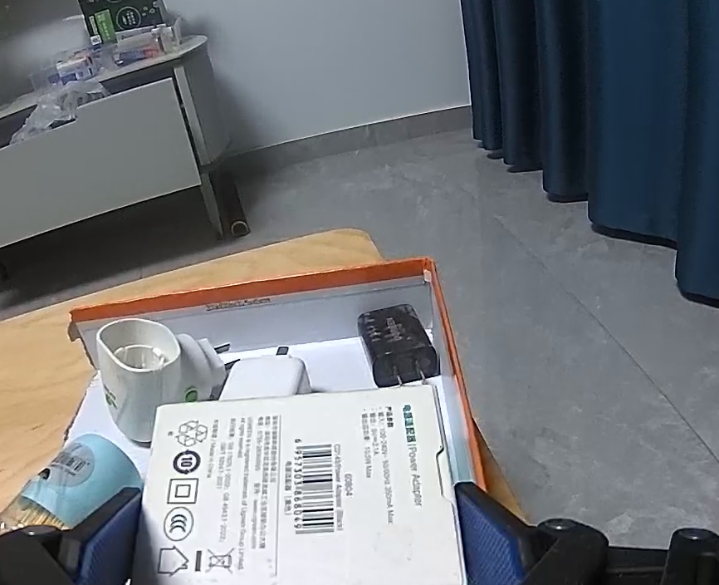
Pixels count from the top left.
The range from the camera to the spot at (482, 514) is 0.112 m.
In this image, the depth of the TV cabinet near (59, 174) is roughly 1.127 m.
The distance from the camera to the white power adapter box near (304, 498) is 0.124 m.
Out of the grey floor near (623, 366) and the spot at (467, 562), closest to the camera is the spot at (467, 562).
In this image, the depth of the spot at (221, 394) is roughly 0.309 m.
